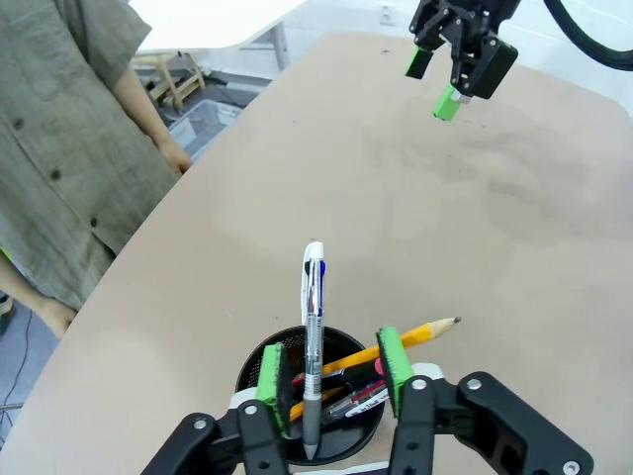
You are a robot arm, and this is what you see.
[request] What's the distance between the surface at [47, 410] and the surface at [157, 34]? I need it in meters.
[reply] 0.736
[request] Which lies at a shorter distance from the camera: the surface at [157, 34] or the surface at [71, 404]?
[reply] surface at [71, 404]
[request] Estimate the camera's range to the surface at [375, 242]. I need it in meters.
[reply] 0.333
[request] Please give distance of the surface at [307, 158] from the surface at [511, 76]. I need it in meters.
[reply] 0.385
[request] Depth to the surface at [307, 158], please. I need it in meters.
[reply] 0.392
[request] What distance separates the surface at [47, 410] from the camera? I need it in meters.
[reply] 0.255
